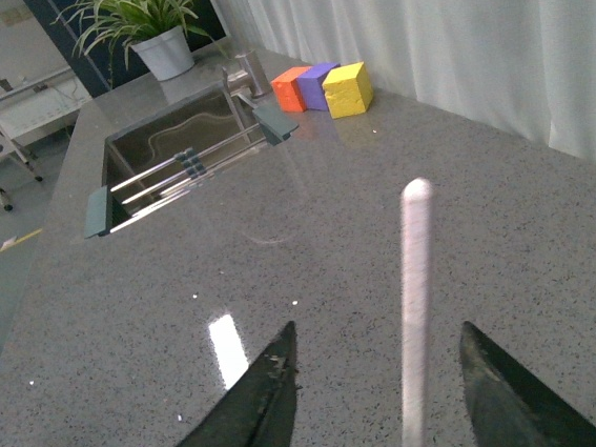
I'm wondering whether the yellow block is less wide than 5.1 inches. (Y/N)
Y
